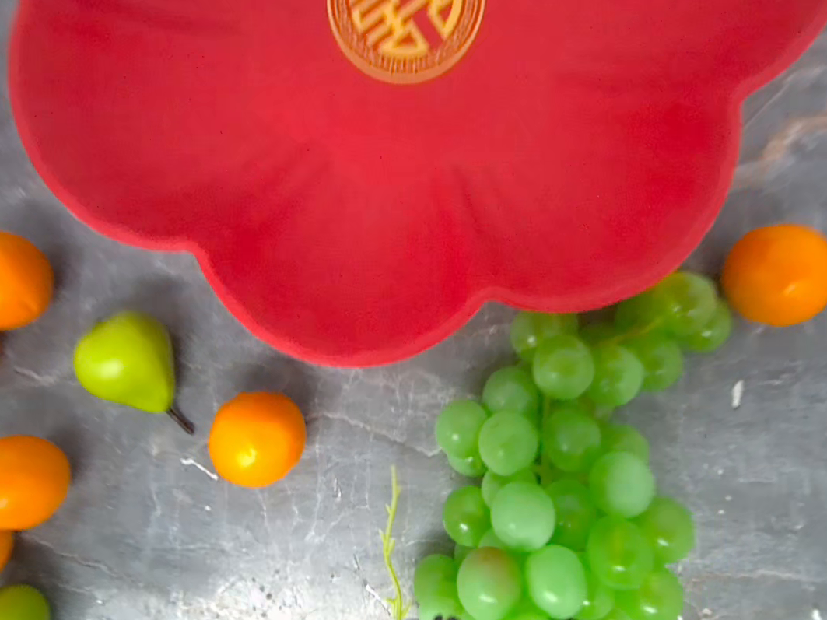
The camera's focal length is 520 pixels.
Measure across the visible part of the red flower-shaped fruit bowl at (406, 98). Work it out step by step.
Actual size ≈ 20.7 cm
Edge pixels: (19, 126), (739, 126)
Size in the image = 739 − 19 = 720 px
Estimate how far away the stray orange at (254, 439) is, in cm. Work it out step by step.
Actual size ≈ 3.2 cm
Edge pixels: (208, 439), (305, 439)
Size in the image = 305 − 208 = 97 px
Depth = focal length × actual size ÷ size in the image = 520 × 3.2 ÷ 97 = 17.2 cm
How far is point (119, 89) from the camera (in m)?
0.17
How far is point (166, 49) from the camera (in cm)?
18.6
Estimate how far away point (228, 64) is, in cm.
19.9
